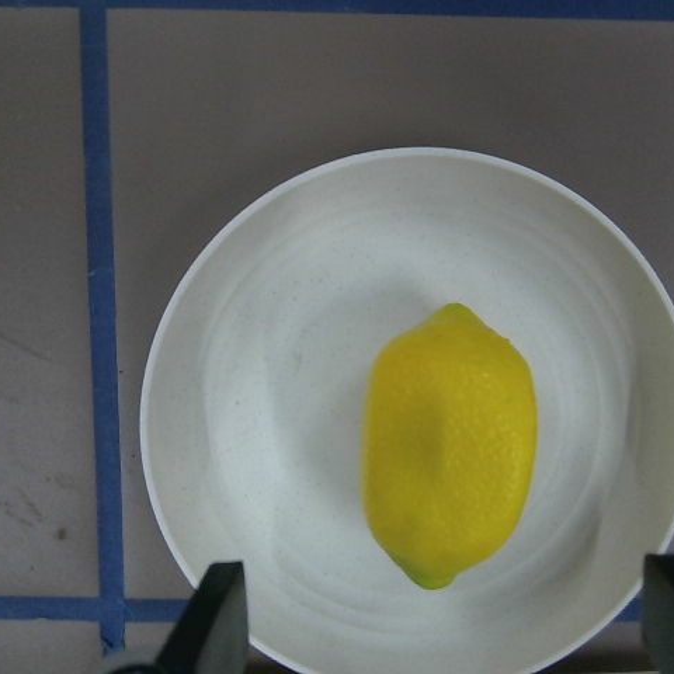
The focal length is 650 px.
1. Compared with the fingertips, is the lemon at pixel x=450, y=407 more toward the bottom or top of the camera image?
Top.
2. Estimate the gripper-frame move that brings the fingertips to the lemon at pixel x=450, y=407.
Right 0.5 cm, up 3.3 cm, forward 3.8 cm.
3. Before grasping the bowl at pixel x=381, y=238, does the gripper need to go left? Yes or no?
Yes.
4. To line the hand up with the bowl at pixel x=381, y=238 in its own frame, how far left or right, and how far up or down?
Left 1.6 cm, up 8.5 cm.
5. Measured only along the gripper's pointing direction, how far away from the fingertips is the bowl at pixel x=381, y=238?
9.4 cm.
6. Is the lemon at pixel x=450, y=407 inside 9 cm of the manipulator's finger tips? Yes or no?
Yes.
